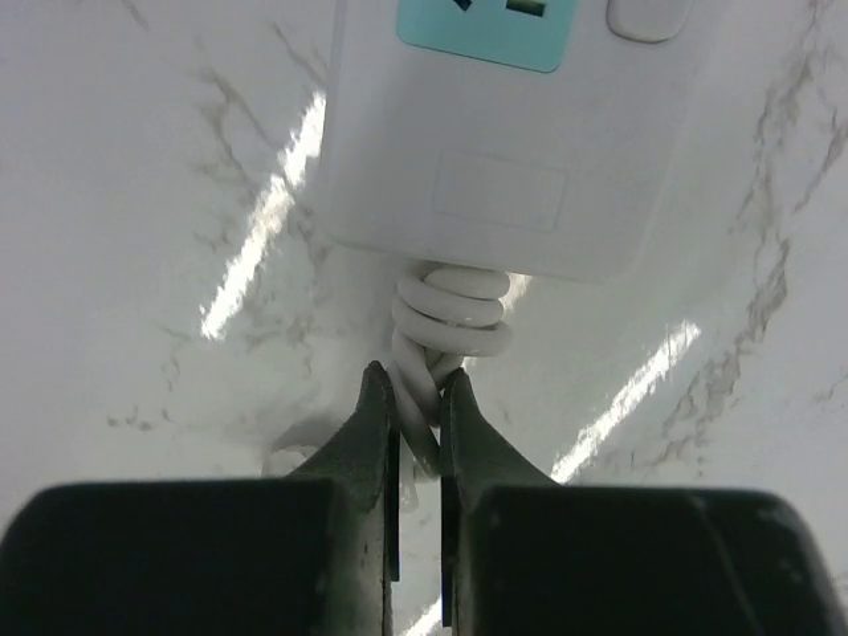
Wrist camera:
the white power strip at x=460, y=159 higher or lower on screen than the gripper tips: Higher.
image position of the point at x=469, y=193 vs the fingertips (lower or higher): Higher.
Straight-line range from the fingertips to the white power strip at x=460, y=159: 7 cm.
